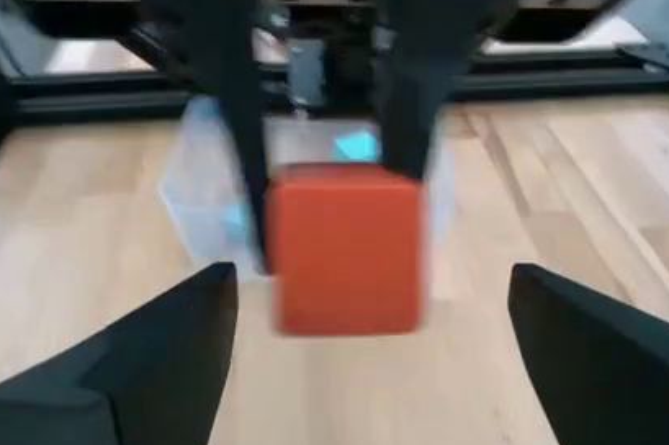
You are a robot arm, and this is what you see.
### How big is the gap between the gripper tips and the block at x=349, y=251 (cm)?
1.4 cm

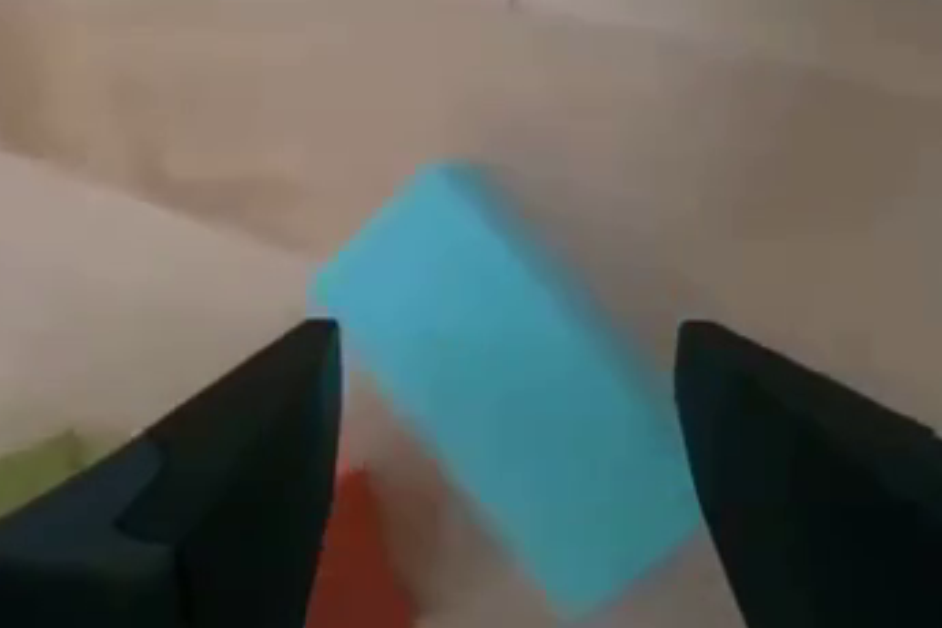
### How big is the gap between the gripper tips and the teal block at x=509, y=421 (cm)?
2.0 cm

